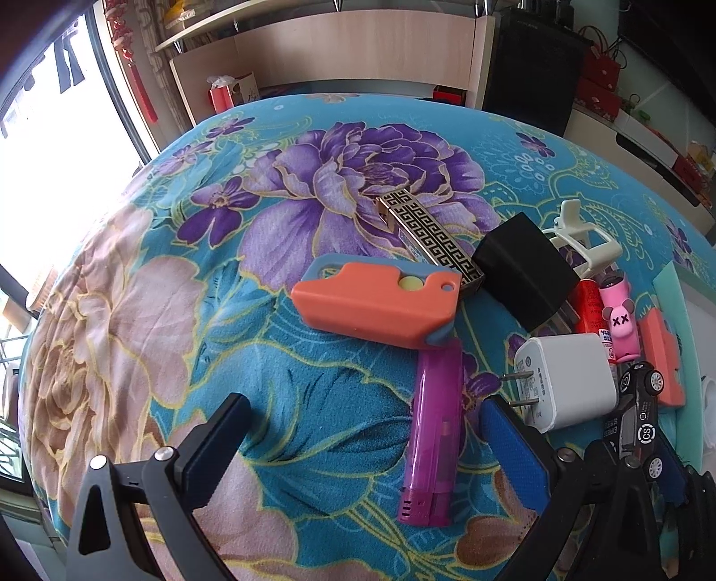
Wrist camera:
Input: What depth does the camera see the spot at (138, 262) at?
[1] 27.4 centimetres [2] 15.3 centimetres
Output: 2
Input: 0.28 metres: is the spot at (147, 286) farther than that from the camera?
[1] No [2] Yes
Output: 1
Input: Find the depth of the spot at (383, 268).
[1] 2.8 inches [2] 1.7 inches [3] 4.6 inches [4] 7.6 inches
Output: 3
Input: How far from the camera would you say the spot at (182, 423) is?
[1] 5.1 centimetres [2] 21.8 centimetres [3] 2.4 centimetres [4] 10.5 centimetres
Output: 4
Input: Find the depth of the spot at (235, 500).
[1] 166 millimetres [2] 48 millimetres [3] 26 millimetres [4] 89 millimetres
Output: 4
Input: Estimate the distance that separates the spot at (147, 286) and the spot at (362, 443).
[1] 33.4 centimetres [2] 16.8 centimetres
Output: 2
